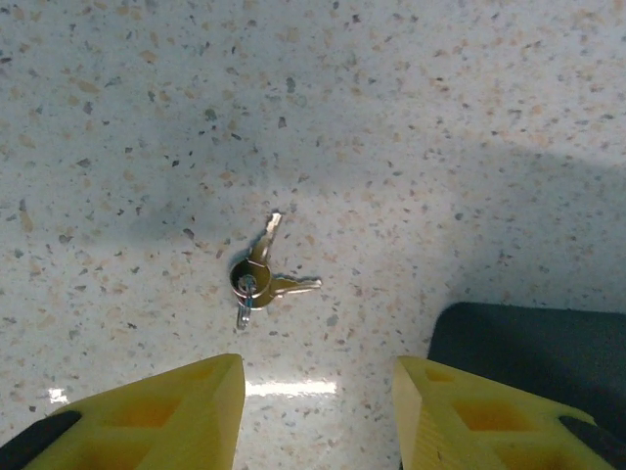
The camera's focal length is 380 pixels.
| range the point at [77, 224] to the point at [592, 30] (mm) | 194 |
| measured depth of the point at [23, 106] (mm) | 104 |
| depth difference (the point at [537, 290] farther than the point at [77, 224]) (mm) | 51 |
| depth of the point at [285, 408] (mm) | 146 |
| the point at [406, 95] depth from viewpoint (mm) | 131 |
| camera range to the point at [592, 30] (mm) | 143 |
